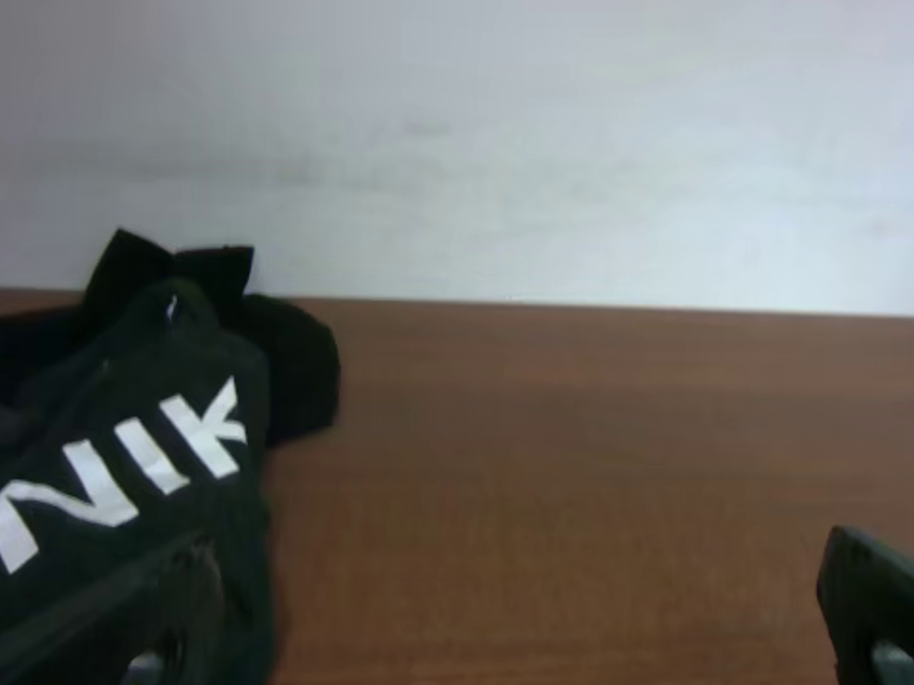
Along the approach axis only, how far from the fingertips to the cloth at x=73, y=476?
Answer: 0.214 meters
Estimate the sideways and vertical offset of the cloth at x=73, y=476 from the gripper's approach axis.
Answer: left by 0.262 meters, down by 0.154 meters
